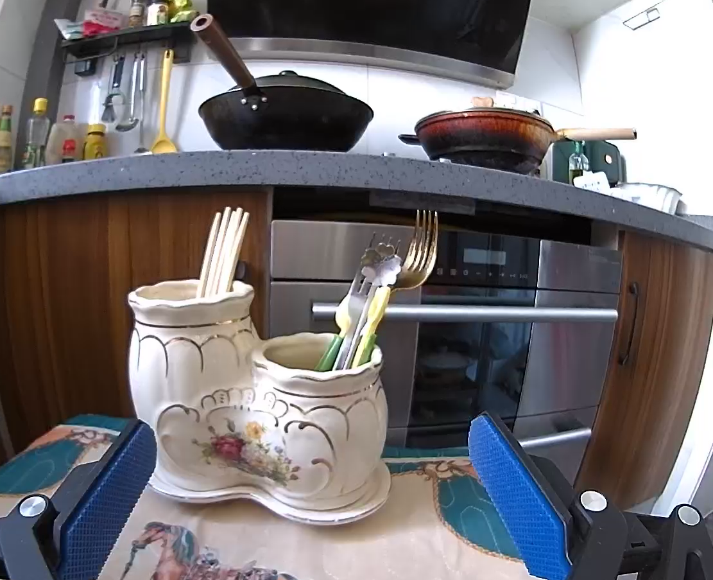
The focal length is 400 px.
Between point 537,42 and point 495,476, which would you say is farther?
point 537,42

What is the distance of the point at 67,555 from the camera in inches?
1.79

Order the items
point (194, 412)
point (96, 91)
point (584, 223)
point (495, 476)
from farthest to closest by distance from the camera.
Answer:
point (96, 91), point (584, 223), point (194, 412), point (495, 476)

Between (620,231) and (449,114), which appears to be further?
(449,114)

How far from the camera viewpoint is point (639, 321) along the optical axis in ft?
2.045

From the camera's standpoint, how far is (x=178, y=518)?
0.721 feet

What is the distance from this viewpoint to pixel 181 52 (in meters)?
0.893

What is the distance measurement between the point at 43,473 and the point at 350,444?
10.12 inches

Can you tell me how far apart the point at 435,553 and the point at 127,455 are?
0.695ft

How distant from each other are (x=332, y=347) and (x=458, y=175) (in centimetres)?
32.7

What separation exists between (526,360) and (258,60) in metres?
1.011

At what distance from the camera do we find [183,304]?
20.8cm

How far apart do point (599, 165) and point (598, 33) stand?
57.1 centimetres

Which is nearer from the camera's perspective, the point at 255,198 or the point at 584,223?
the point at 255,198

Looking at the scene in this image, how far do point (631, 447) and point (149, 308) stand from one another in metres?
0.946

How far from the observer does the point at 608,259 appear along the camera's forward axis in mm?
589

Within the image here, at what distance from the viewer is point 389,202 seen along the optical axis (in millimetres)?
622

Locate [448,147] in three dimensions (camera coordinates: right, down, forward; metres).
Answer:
(0.199, -0.303, 0.791)

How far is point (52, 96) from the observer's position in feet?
2.653

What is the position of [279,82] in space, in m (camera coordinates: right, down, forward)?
(-0.126, -0.366, 0.619)

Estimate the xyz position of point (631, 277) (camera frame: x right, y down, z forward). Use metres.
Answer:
(0.513, -0.030, 0.606)

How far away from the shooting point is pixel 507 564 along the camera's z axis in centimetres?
19.3

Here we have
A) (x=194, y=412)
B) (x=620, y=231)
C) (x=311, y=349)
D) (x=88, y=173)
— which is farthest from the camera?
(x=620, y=231)
